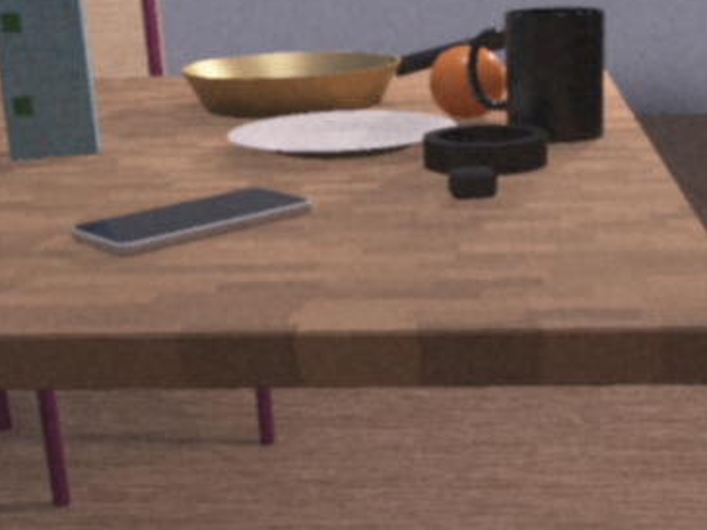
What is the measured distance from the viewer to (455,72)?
1085mm

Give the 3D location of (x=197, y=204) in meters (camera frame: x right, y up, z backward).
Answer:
(-0.105, 0.041, -0.781)

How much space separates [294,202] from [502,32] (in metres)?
0.33

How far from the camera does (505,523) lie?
177.2cm

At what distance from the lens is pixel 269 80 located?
3.749ft

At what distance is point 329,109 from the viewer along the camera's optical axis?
3.863ft

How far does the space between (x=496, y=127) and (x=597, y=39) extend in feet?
0.40

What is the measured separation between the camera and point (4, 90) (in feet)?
3.28

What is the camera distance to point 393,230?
28.37 inches

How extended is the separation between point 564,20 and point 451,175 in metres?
0.24

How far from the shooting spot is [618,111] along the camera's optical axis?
112.2cm

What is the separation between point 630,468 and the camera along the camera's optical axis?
191.8cm

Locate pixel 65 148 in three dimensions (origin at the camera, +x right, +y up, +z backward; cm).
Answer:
(-25.3, 10.2, -102.2)

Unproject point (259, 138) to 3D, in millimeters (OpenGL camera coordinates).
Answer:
(-82, 111, -1007)

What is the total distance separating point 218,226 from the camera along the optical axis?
0.73 meters
